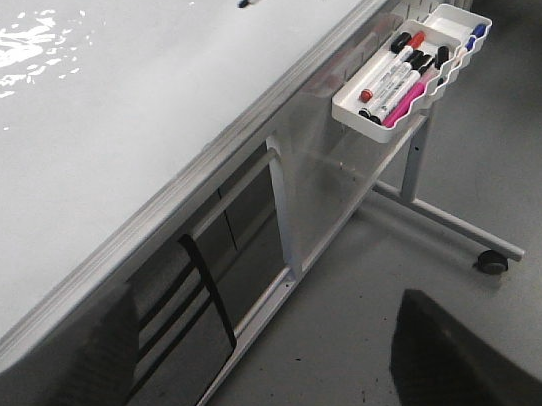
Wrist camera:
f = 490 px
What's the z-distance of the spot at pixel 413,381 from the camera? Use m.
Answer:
Measured from the camera, the spot at pixel 413,381 is 0.104 m away.
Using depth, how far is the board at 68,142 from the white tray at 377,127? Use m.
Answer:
Straight-line distance, the board at 68,142 to the white tray at 377,127: 0.366 m.
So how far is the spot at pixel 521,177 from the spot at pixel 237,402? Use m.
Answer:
A string stretched from the spot at pixel 521,177 to the spot at pixel 237,402 would measure 0.951 m.
